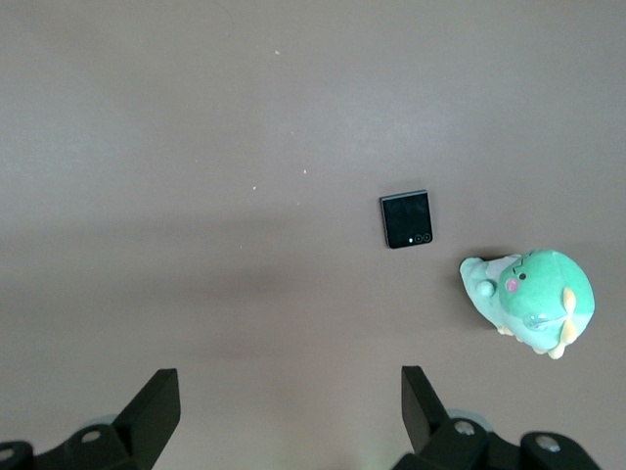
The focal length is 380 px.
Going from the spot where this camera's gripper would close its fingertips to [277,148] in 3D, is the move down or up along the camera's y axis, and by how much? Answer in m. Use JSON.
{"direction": "up", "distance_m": 0.195}

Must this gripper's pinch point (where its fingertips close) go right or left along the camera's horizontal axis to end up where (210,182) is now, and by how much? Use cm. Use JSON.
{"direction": "left", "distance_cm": 15.3}

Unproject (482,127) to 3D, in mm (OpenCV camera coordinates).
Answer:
(255, -166, 573)

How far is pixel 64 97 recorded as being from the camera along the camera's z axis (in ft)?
1.879

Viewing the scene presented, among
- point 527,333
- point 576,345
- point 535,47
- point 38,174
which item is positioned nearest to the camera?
point 527,333

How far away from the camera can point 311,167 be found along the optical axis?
588mm

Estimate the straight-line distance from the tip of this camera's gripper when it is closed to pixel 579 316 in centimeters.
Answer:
42.0

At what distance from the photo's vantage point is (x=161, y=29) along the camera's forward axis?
0.554 meters

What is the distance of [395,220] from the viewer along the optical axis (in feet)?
1.937

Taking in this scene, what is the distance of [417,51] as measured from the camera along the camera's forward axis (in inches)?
21.88

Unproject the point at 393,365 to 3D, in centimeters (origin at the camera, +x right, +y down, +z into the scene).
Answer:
(13.4, 22.0, 64.5)

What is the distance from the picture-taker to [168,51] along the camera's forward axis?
559 millimetres

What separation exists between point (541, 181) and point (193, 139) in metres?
0.545

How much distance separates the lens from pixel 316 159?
1.920 feet

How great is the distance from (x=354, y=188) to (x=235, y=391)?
0.404 meters

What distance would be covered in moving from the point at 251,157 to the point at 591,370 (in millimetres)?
673

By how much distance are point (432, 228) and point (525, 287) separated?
0.587 feet

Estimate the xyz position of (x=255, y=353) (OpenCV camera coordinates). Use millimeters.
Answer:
(-102, 200, 645)

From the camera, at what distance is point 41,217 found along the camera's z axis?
0.606m

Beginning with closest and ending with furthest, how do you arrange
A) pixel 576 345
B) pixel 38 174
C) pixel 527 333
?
pixel 527 333 < pixel 38 174 < pixel 576 345

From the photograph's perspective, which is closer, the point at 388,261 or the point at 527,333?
the point at 527,333

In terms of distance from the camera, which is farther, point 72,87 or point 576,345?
point 576,345

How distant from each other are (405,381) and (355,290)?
18.45 inches

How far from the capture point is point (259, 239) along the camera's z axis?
1.997 ft

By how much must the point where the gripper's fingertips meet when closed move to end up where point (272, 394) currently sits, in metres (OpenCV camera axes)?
(-0.064, 0.215, 0.494)

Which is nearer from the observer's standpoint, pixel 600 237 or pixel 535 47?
pixel 535 47

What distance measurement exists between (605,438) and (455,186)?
1.735 feet
